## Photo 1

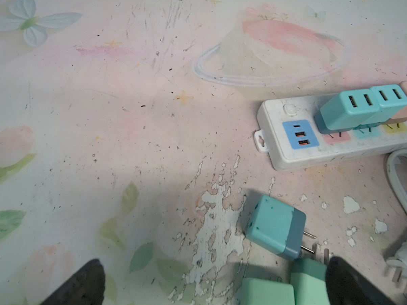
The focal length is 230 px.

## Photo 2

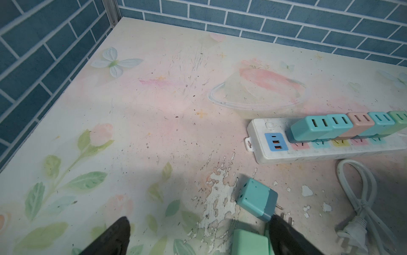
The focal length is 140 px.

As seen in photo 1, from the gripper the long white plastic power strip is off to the right.
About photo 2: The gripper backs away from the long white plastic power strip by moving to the left.
